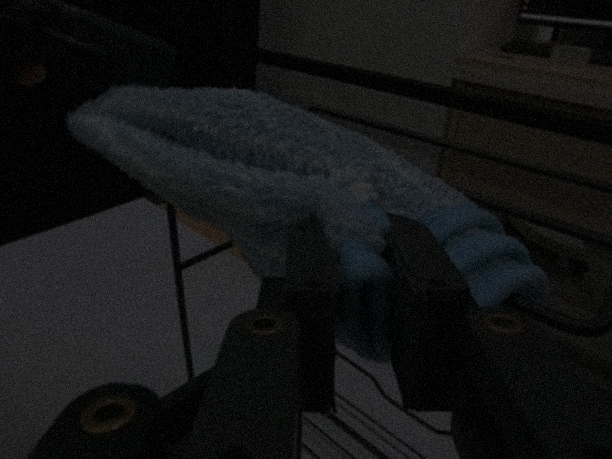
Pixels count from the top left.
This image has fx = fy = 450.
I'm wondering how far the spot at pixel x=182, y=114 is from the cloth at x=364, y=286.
Estimated: 85 millimeters.
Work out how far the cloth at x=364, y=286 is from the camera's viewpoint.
Depth: 88 millimeters.
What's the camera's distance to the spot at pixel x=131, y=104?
It's 145 millimeters away.
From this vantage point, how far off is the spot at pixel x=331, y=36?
Close to 1543 millimeters.
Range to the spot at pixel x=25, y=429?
Maybe 375 millimeters.
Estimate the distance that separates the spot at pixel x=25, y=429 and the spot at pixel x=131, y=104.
354 millimeters
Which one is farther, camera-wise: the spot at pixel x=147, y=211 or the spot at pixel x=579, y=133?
The spot at pixel x=579, y=133 is the farther one.
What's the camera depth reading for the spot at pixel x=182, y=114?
The spot at pixel x=182, y=114 sits about 138 millimeters away.
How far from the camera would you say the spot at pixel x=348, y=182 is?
It's roughly 111 millimeters from the lens.
